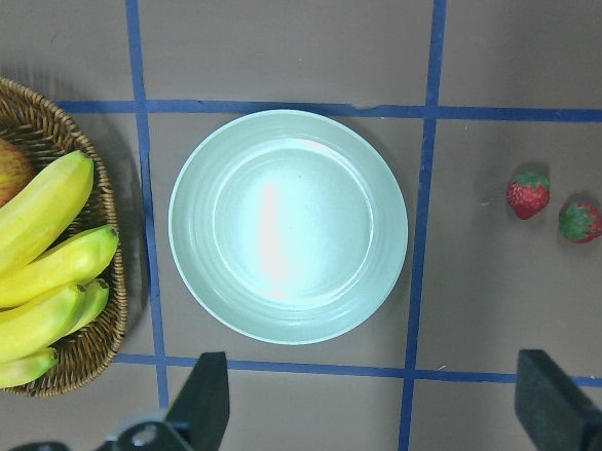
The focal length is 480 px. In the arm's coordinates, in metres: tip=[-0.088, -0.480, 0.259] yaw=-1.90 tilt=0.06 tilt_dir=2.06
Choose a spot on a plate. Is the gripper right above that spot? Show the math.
Plate: at (289, 226)
Where the gripper would land: (370, 216)
Error right in the image ≈ -0.069 m
Error up in the image ≈ -0.009 m
Image right, in the arm's axes = (cos(yaw), sin(yaw)) = (cos(-1.90), sin(-1.90)) = (-0.323, -0.946)
Image up, in the arm's axes = (-sin(yaw), cos(yaw)) = (0.946, -0.323)
Move = error right · image right + error up · image up = -0.069 · (-0.323, -0.946) + (-0.009) · (0.946, -0.323) = (0.014, 0.068) m
Goal = tip + move = (-0.088, -0.480) + (0.014, 0.068) = (-0.074, -0.412) m
Length of the move = √(0.014² + 0.068²) = 0.069 m
Lined up (within 0.02 m)? 0.069 ≥ 0.02, so no
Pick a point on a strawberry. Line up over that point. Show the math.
Strawberry: at (528, 190)
Where the gripper would land: (370, 216)
Error right in the image ≈ 0.122 m
Error up in the image ≈ 0.023 m
Image right, in the arm's axes = (cos(yaw), sin(yaw)) = (cos(-1.90), sin(-1.90)) = (-0.323, -0.946)
Image up, in the arm's axes = (-sin(yaw), cos(yaw)) = (0.946, -0.323)
Move = error right · image right + error up · image up = 0.122 · (-0.323, -0.946) + 0.023 · (0.946, -0.323) = (-0.018, -0.123) m
Goal = tip + move = (-0.088, -0.480) + (-0.018, -0.123) = (-0.106, -0.603) m
Length of the move = √((-0.018)² + (-0.123)²) = 0.124 m
Lined up already (within 0.02 m)? 0.124 ≥ 0.02, so no
